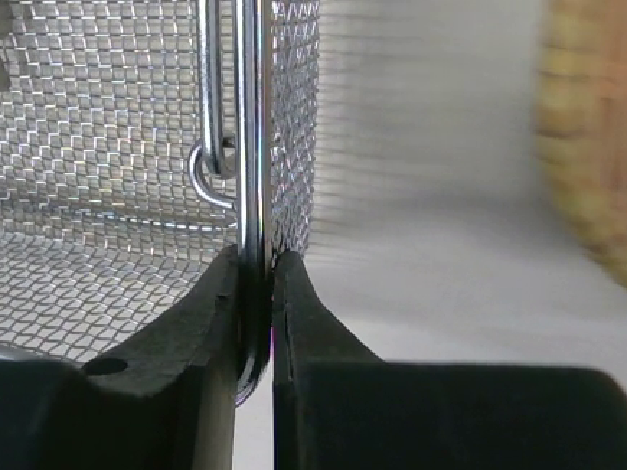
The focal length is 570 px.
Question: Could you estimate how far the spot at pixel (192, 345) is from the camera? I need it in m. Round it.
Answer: around 0.08 m

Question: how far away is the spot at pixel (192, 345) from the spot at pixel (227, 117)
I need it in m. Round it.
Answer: around 0.11 m

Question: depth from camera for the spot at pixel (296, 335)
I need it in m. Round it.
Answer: around 0.09 m

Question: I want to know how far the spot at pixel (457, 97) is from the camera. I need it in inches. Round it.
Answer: around 6 in

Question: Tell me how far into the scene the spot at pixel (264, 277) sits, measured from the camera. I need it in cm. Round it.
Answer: around 12 cm

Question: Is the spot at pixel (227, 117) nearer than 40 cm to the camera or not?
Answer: yep

